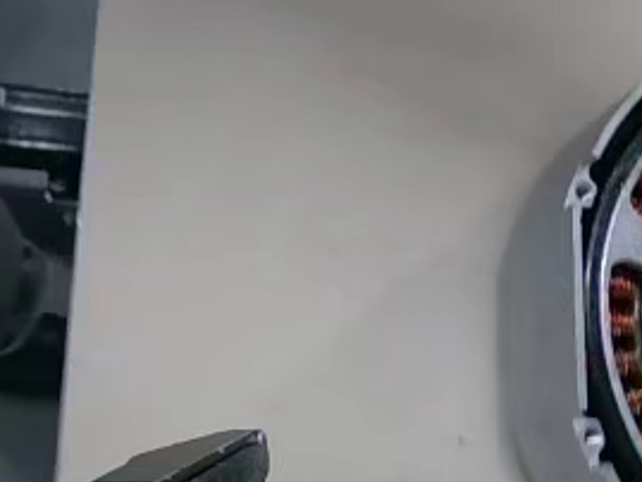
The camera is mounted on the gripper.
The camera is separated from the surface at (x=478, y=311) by 16.0 cm.
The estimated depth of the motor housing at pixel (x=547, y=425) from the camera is 14.3 cm.
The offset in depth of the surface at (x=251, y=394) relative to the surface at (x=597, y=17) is -3.8 cm.
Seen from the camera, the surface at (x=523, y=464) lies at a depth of 15.3 cm.
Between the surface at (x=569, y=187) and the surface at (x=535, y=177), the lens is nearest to the surface at (x=569, y=187).
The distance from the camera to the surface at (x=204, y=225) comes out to 15.4 cm.
